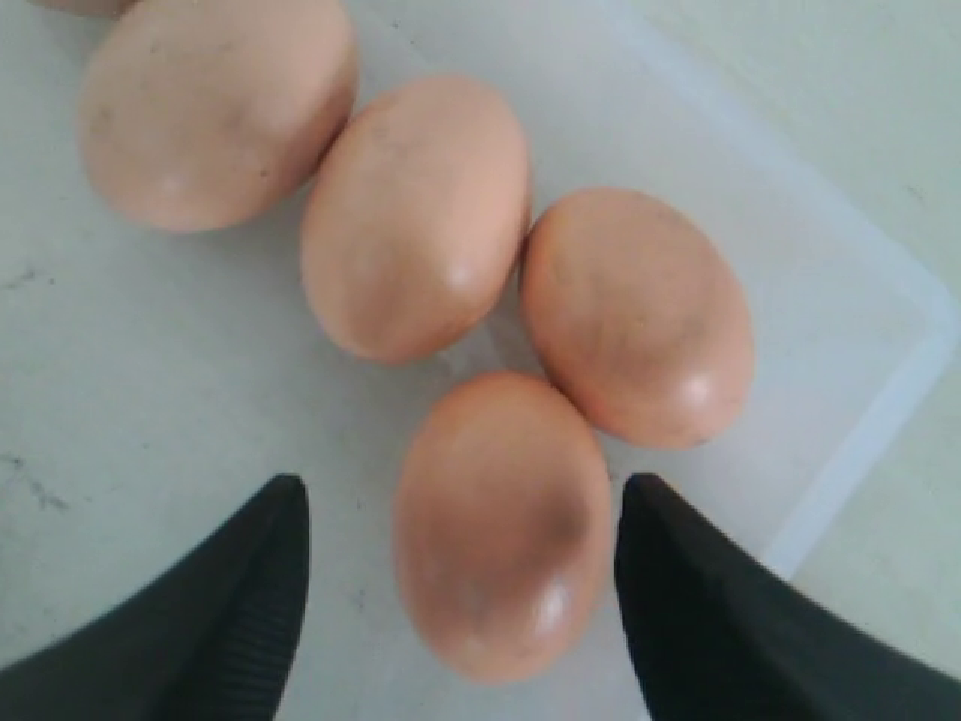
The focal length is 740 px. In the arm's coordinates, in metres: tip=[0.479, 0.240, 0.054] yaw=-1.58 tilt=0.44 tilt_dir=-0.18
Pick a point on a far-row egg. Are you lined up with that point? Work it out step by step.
Far-row egg: at (503, 526)
Going straight down, the gripper lands at: (471, 519)
Error right in the image: about 0.006 m
Error up in the image: about -0.001 m
Image right, in the arm's axes = (cos(yaw), sin(yaw)) = (cos(-1.58), sin(-1.58)) = (-0.009, -1.000)
Image up, in the arm's axes = (-sin(yaw), cos(yaw)) = (1.000, -0.009)
Move = error right * image right + error up * image up = 0.006 * (-0.009, -1.000) + (-0.001) * (1.000, -0.009) = (-0.001, -0.006) m
New position = tip + move = (0.479, 0.240) + (-0.001, -0.006) = (0.478, 0.234) m
Distance to move = sqrt((-0.001)^2 + (-0.006)^2) = 0.006 m
Lined up (within 0.02 m)? 0.006 < 0.02, so yes
